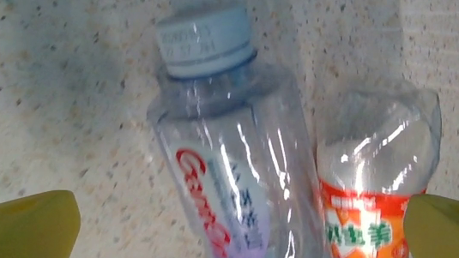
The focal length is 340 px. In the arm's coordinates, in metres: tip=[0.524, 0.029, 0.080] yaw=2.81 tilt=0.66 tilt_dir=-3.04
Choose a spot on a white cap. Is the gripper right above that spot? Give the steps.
White cap: at (204, 42)
Spot straight below the gripper: (213, 187)
Offset right in the image ~ 0.001 m
Offset up in the image ~ 0.045 m
Image right, in the arm's axes = (cos(yaw), sin(yaw)) = (cos(2.81), sin(2.81)) = (-0.946, 0.326)
Image up, in the arm's axes = (-sin(yaw), cos(yaw)) = (-0.326, -0.946)
Move = offset right * image right + offset up * image up = 0.001 * (-0.946, 0.326) + 0.045 * (-0.326, -0.946) = (-0.016, -0.042) m
New position = tip + move = (0.524, 0.029) + (-0.016, -0.042) = (0.508, -0.013) m
Length of the move = sqrt((-0.016)**2 + (-0.042)**2) = 0.045 m
Lined up (within 0.02 m)? 0.045 >= 0.02, so no
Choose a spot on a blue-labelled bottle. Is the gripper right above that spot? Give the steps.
Blue-labelled bottle: at (225, 115)
Spot straight below the gripper: (213, 187)
Offset right in the image ~ 0.004 m
Offset up in the image ~ 0.023 m
Image right, in the arm's axes = (cos(yaw), sin(yaw)) = (cos(2.81), sin(2.81)) = (-0.946, 0.326)
Image up, in the arm's axes = (-sin(yaw), cos(yaw)) = (-0.326, -0.946)
Move = offset right * image right + offset up * image up = 0.004 * (-0.946, 0.326) + 0.023 * (-0.326, -0.946) = (-0.011, -0.020) m
New position = tip + move = (0.524, 0.029) + (-0.011, -0.020) = (0.513, 0.009) m
Length of the move = sqrt((-0.011)**2 + (-0.020)**2) = 0.023 m
Lined up (within 0.02 m)? 0.023 >= 0.02, so no
